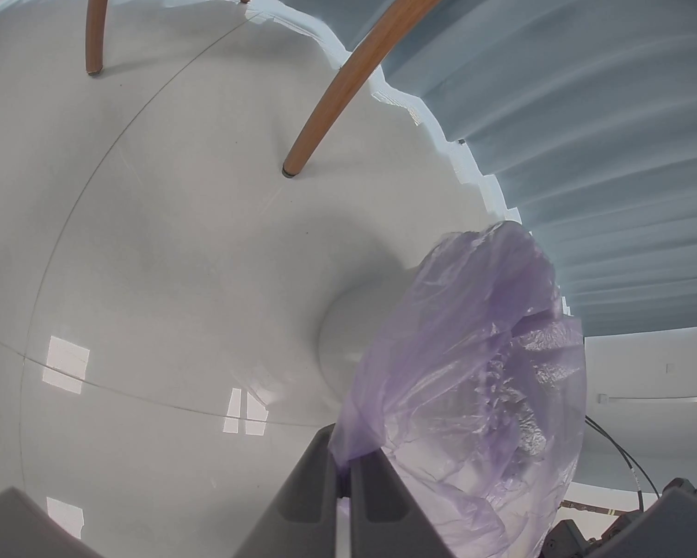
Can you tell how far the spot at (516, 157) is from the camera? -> 23.3 inches
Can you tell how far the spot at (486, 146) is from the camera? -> 25.3 inches
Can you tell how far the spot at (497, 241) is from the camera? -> 5.1 inches
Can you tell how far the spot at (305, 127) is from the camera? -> 10.5 inches
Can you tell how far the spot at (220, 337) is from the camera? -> 9.9 inches
